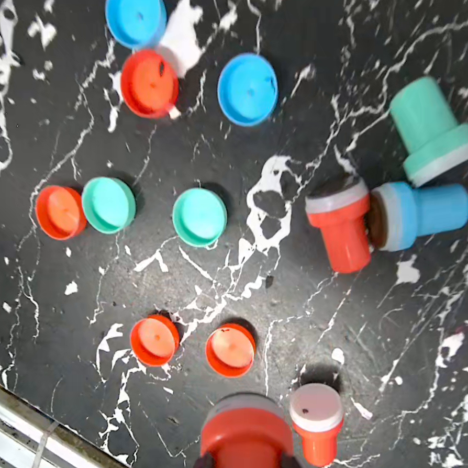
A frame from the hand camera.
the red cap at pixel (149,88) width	27 millimeters
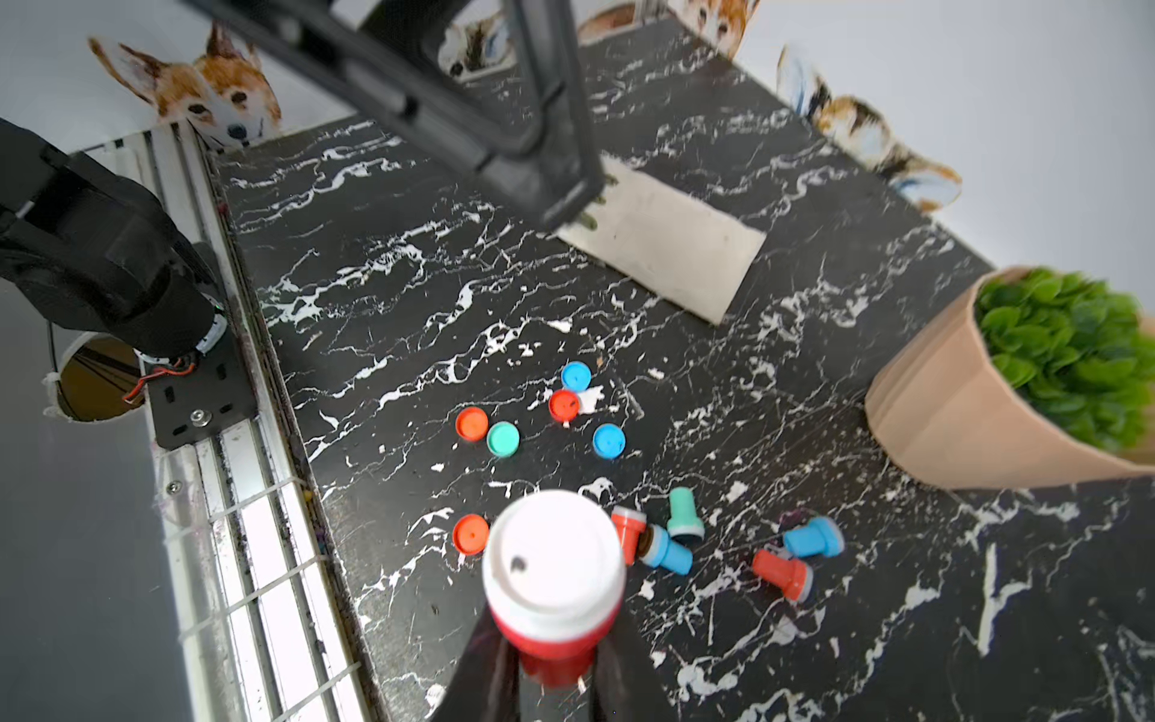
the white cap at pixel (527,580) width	24 millimeters
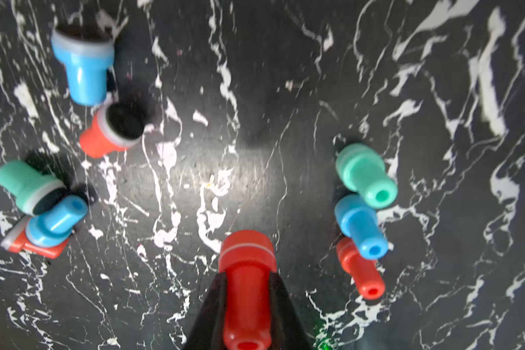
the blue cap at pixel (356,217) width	24 millimeters
